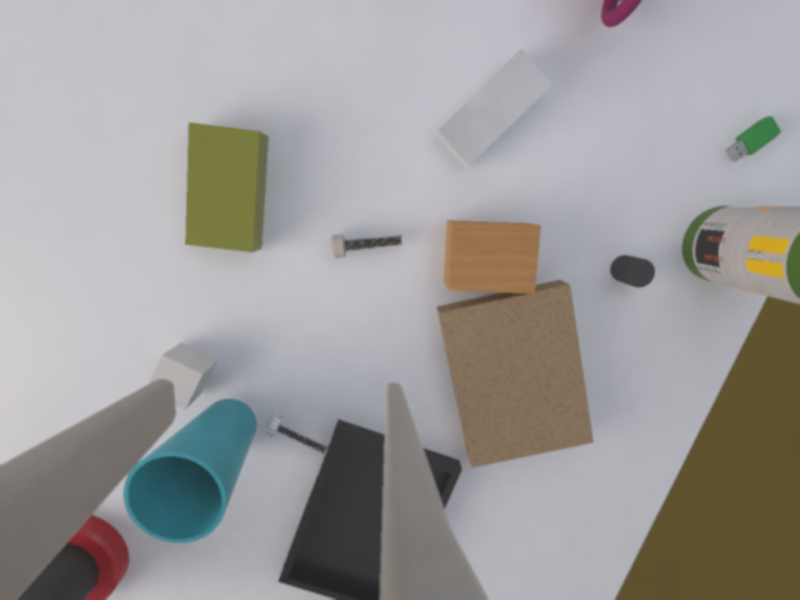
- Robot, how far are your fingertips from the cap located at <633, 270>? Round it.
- 13 inches
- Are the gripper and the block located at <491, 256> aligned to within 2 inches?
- no
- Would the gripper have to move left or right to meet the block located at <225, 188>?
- left
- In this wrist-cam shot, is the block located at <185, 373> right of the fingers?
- no
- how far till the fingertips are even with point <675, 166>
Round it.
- 11 inches
